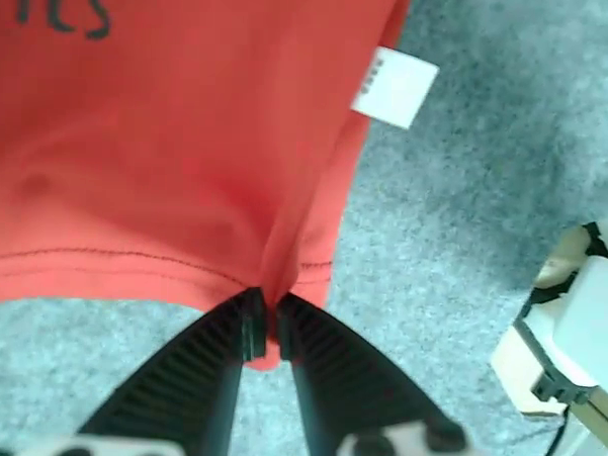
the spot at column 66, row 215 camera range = 12.8 cm
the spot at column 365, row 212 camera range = 16.7 cm
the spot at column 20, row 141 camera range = 11.8 cm
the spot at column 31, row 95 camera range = 11.4 cm
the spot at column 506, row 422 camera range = 24.7 cm
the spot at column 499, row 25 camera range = 15.0 cm
